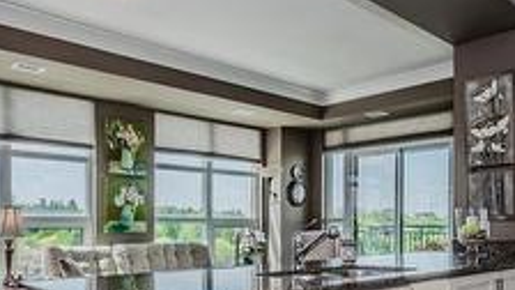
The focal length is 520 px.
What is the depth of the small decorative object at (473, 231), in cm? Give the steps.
Edges: (473, 208), (472, 258)
Actual size: about 32.2 cm
Size in pixels = sqrt((473 - 472)^2 + (258 - 208)^2) = 50 px
Distance = focal length * actual size / size in pixels = 520 * 32.2 / 50 = 334.9 cm
